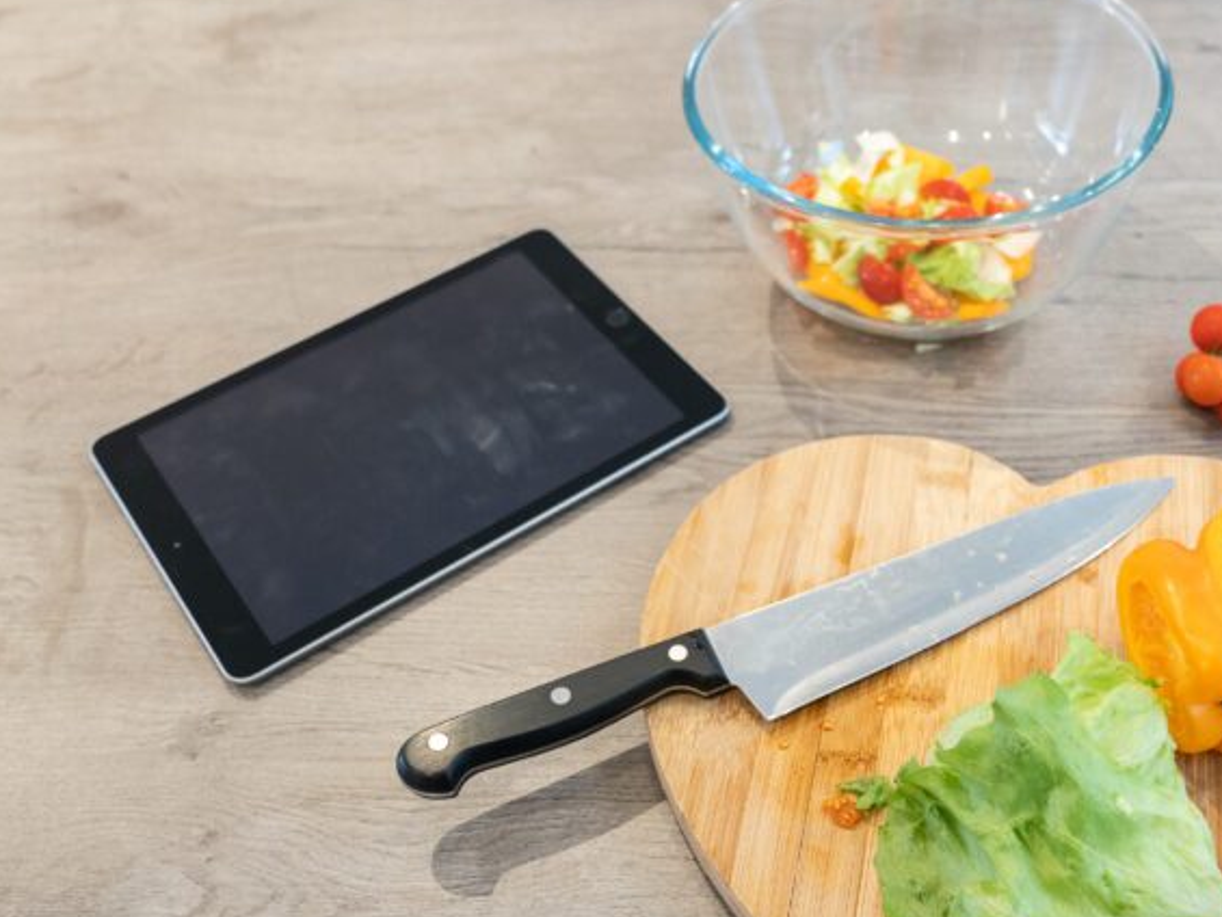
What's the physical length of the tablet? Give it in inches. approx. 8.8 inches
How far would I have to move to get from the chef's knife @ <799, 634> to the tablet @ <399, 448> in a straight line? Give it in inches. approx. 7.8 inches
Length of the chef's knife (longest side)? Give it in inches. approx. 11.6 inches
What depth does the camera see the chef's knife at? Give it in inches. approx. 25.6 inches
Is it the glass mixing bowl or the tablet that's closer to the camera? the tablet
